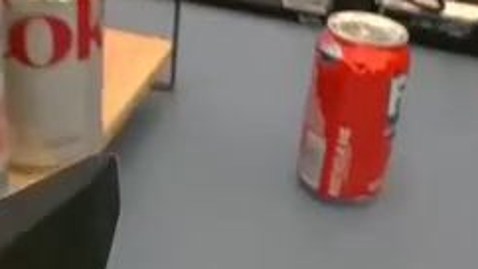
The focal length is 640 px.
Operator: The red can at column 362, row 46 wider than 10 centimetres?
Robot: No
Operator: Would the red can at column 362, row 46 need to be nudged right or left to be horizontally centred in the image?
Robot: Left
